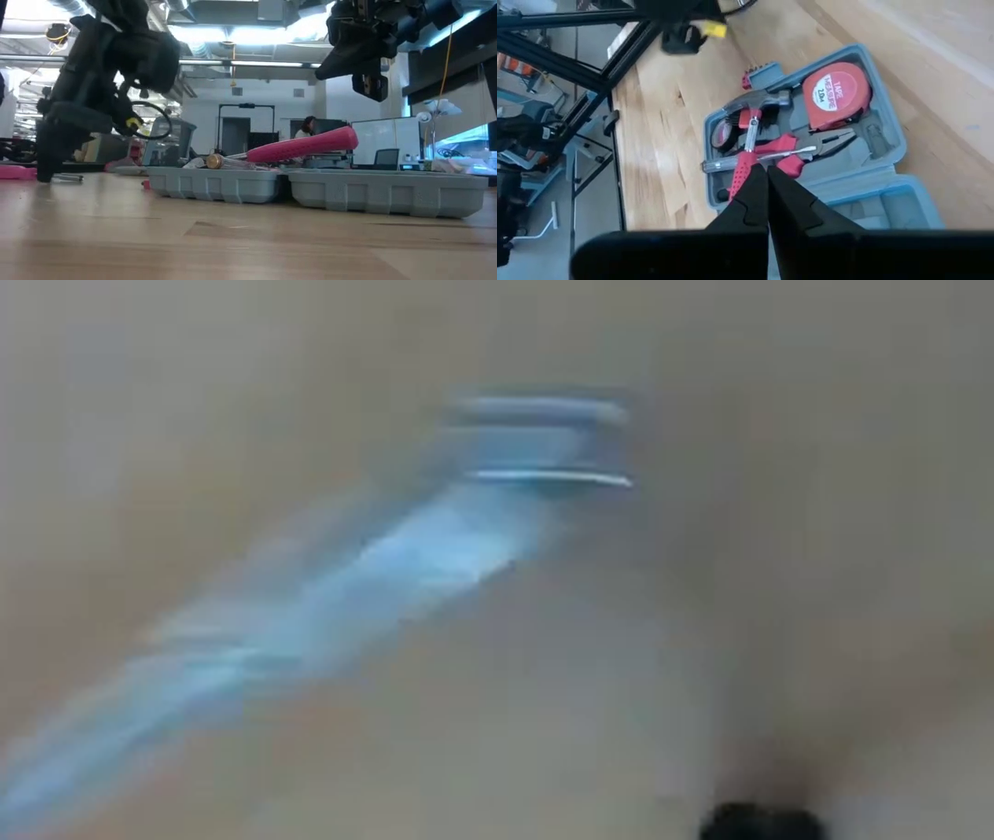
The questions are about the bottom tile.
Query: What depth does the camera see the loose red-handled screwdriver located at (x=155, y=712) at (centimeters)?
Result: 12.0cm.
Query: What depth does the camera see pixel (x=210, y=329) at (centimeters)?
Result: 10.0cm.
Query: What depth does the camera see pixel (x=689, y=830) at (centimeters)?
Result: 11.2cm.
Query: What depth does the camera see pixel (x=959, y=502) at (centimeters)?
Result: 9.0cm.
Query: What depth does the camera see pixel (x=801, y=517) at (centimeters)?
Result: 9.4cm.
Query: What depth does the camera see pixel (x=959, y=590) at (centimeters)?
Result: 9.4cm.
